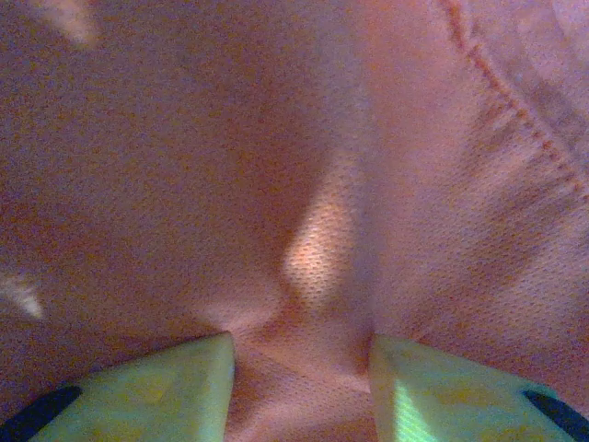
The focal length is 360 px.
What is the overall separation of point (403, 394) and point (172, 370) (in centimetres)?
4.4

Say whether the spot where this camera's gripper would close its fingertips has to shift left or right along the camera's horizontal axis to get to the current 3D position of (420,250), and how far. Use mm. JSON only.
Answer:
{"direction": "right", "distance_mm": 30}

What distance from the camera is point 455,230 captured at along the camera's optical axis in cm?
8.8

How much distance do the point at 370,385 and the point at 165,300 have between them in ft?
0.179

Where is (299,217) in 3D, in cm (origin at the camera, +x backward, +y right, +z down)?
(-7.9, 0.1, -0.1)

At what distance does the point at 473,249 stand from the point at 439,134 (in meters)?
0.030

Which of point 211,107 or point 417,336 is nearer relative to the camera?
point 211,107

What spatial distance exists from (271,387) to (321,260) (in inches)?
1.38

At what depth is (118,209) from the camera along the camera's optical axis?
7.0 cm

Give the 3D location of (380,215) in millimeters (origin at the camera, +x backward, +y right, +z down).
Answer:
(-83, 20, -1)

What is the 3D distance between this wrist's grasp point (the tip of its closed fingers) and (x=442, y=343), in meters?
0.038

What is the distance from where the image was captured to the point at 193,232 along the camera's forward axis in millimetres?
76

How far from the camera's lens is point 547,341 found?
92 mm

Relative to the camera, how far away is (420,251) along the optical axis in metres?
0.088

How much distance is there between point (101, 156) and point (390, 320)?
7.4 cm

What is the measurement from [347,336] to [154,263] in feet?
0.155

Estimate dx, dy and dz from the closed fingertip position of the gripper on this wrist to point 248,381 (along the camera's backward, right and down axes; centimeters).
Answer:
(0.5, -1.3, 0.5)

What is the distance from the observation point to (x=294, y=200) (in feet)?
0.258

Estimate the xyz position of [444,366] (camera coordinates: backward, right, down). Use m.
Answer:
(-0.072, 0.030, 0.029)

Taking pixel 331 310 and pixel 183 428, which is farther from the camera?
pixel 331 310

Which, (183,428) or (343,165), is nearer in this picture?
(183,428)

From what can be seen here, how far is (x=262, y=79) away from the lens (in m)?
0.071

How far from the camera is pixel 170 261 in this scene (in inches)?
2.97

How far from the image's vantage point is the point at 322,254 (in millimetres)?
81
